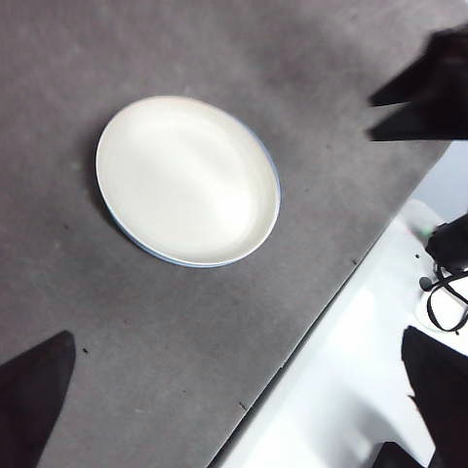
camera frame: the location of the blue plate at (x=139, y=243) relative to the white plate at (x=186, y=180), as left/right, up/down, forward/back distances? Measure in millimeters. Count right and up and forward as positive. Format: JSON
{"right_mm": -40, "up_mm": -70, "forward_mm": -58}

In terms of width, is the white plate at (x=186, y=180) larger than 300 mm? Format: JSON
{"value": false}

With the gripper fingers opening to 88 mm, is the blue plate at (x=139, y=243) too wide to fit between them? Format: JSON
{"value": true}

